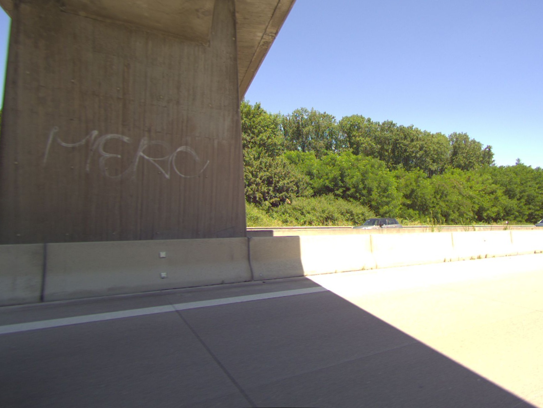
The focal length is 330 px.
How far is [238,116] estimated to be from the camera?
7705 millimetres

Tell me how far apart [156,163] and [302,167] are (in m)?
39.6

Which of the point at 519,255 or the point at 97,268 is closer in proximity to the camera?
the point at 97,268

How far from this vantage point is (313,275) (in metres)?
7.07

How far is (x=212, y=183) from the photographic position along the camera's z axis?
7594mm

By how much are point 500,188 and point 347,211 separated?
3253 centimetres

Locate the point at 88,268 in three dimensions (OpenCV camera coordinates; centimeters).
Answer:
(-300, 102, 558)

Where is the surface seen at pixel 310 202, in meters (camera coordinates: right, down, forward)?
(4.33, -0.19, 37.37)

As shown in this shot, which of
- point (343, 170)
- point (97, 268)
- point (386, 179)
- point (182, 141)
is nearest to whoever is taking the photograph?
point (97, 268)

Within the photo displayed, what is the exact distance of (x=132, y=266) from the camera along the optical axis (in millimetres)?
5968

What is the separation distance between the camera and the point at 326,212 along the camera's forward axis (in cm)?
3611

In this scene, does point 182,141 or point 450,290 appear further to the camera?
point 182,141

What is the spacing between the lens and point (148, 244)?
20.1 feet

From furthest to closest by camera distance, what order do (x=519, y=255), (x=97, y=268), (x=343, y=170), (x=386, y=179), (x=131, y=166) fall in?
(x=343, y=170) > (x=386, y=179) > (x=519, y=255) > (x=131, y=166) > (x=97, y=268)

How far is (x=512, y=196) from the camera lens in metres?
56.0

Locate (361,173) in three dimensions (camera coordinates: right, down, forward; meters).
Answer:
(11.91, -3.82, 43.91)

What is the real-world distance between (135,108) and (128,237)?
8.15 feet

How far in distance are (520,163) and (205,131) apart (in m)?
71.8

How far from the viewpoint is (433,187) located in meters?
47.1

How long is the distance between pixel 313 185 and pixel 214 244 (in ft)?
131

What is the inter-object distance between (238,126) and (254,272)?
10.5ft

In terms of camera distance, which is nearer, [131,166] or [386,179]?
[131,166]

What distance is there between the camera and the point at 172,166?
716 centimetres
